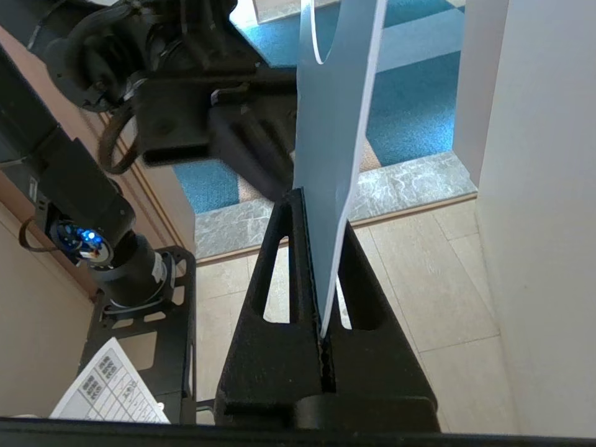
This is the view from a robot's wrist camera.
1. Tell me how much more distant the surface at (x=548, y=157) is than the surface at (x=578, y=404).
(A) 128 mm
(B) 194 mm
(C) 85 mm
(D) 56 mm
(C) 85 mm
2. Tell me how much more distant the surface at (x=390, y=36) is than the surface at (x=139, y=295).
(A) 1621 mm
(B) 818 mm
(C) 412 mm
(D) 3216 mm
(A) 1621 mm
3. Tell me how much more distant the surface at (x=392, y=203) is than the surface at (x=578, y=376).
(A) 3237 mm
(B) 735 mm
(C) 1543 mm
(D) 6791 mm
(B) 735 mm
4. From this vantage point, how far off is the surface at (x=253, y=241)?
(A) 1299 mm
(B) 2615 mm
(A) 1299 mm
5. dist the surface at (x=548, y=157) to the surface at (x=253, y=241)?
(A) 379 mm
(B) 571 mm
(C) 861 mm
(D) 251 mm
(C) 861 mm
